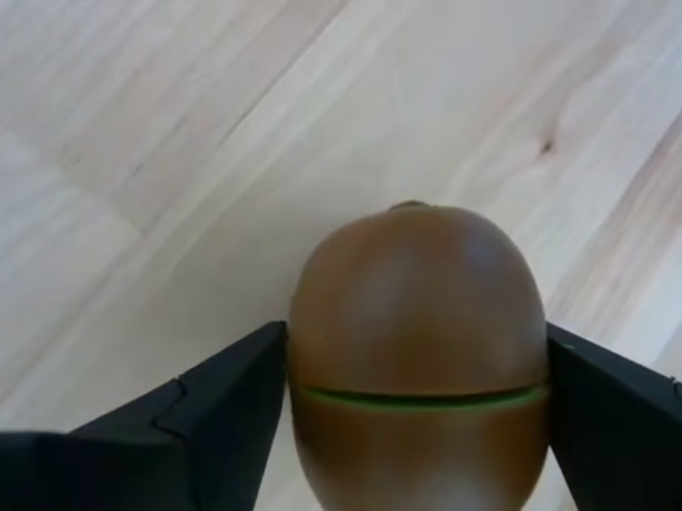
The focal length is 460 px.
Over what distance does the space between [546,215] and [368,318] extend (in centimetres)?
7.6

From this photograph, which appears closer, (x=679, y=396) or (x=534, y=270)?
(x=679, y=396)

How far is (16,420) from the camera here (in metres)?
0.096

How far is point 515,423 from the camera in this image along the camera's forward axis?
0.079 metres

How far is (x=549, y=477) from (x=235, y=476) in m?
0.108

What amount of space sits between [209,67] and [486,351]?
8.2 centimetres

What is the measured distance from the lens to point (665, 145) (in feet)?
0.455

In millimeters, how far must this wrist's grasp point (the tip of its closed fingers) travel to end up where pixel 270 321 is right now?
29

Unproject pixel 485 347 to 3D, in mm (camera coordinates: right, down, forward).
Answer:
(25, 16, 78)

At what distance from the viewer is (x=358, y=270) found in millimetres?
82

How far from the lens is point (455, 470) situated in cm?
7.6

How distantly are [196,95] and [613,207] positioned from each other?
0.120 m

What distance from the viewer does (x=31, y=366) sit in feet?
0.316

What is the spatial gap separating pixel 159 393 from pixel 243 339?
0.93 inches

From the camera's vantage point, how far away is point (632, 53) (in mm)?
132

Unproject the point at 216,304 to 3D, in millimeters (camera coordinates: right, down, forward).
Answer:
(-28, 11, 106)

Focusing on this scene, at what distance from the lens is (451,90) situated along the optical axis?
117 millimetres

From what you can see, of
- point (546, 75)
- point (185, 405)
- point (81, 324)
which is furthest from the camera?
point (546, 75)

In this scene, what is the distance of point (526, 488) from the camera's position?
0.273ft

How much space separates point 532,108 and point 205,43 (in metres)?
0.086

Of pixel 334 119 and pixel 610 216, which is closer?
pixel 334 119

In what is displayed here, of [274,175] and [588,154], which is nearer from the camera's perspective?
[274,175]

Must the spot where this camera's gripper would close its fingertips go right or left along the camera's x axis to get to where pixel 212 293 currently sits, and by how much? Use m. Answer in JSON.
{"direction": "left", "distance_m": 0.042}

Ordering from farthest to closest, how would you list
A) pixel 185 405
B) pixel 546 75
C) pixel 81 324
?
pixel 546 75
pixel 81 324
pixel 185 405

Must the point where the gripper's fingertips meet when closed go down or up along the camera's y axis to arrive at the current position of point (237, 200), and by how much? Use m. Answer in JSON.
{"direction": "up", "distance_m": 0.033}

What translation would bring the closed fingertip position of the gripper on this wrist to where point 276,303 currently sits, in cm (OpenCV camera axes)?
(-2.8, -0.9, 0.0)

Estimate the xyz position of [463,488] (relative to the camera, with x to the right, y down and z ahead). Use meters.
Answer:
(0.021, 0.040, 0.077)
